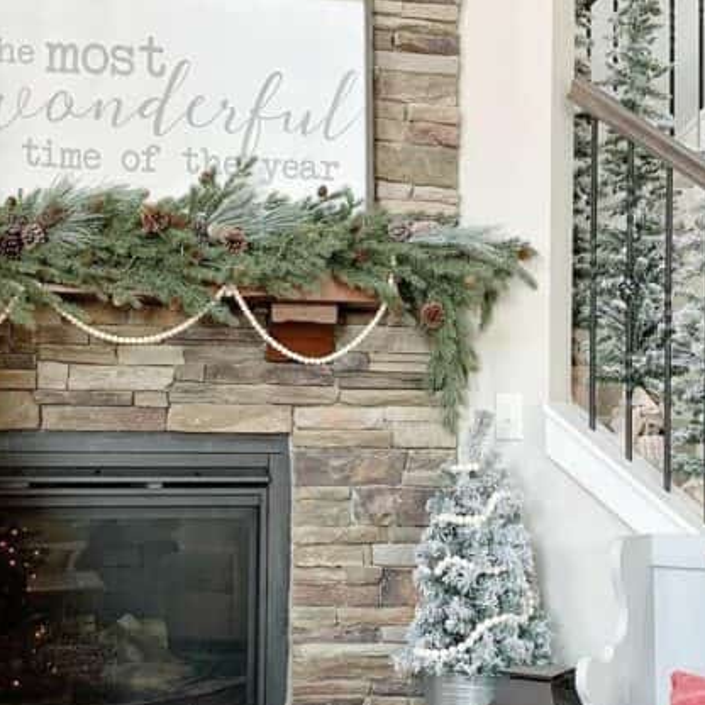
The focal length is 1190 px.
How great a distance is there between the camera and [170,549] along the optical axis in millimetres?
3044

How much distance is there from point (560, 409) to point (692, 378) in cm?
57

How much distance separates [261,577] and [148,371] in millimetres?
598

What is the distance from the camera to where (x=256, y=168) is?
9.98ft

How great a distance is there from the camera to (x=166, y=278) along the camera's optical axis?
280cm

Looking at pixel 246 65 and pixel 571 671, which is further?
pixel 246 65

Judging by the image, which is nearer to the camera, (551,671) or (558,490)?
(551,671)

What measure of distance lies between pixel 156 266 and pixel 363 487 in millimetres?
759

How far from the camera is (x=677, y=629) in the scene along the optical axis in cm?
265

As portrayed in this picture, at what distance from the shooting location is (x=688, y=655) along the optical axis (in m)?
2.63

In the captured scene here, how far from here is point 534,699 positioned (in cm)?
245

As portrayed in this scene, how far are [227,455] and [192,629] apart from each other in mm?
465

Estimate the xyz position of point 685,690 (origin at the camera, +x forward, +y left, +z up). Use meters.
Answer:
(2.32, -0.67, -0.68)

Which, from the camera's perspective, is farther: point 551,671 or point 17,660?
point 17,660

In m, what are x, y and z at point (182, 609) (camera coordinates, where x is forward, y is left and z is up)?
(3.05, 0.44, -0.66)

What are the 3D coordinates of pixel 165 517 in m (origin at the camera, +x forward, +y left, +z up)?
(3.03, 0.48, -0.42)

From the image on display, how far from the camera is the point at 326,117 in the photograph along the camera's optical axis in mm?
3086

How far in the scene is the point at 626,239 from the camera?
3302 mm

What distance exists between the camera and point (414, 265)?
295cm

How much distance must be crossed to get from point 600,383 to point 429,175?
0.75 m

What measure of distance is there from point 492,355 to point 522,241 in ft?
0.99
